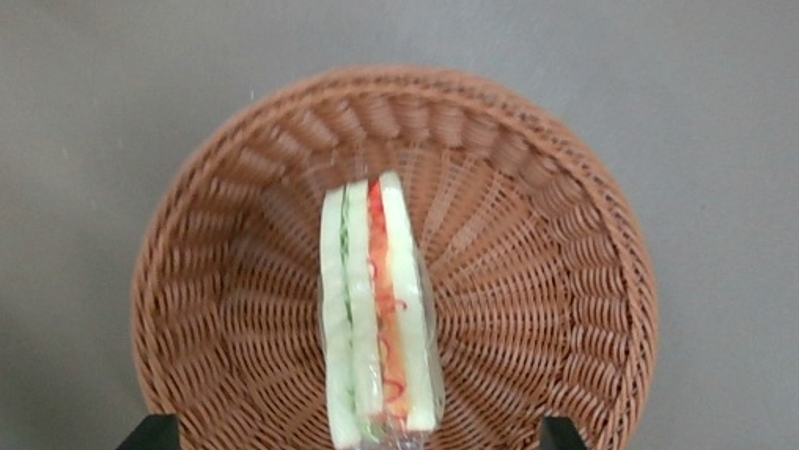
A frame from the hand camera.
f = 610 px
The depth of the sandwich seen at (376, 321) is 289 millimetres.
